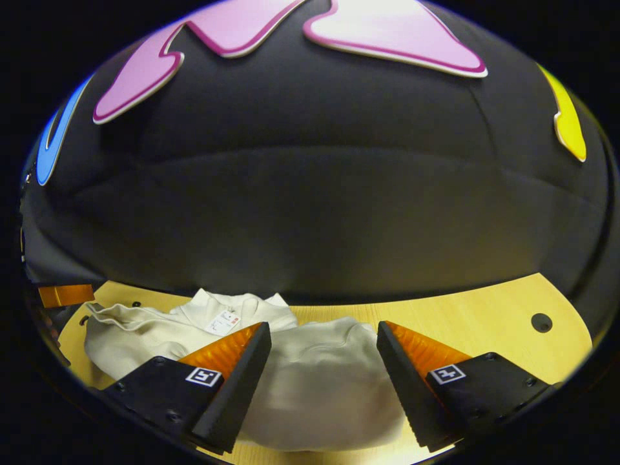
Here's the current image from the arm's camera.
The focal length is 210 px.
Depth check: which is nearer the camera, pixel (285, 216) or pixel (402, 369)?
Pixel (402, 369)
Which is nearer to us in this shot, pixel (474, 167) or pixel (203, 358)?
Pixel (203, 358)
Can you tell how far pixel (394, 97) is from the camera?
Approx. 4.2 inches
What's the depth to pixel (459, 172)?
Approx. 5.5 inches
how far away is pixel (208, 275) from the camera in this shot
Approx. 10.5 inches
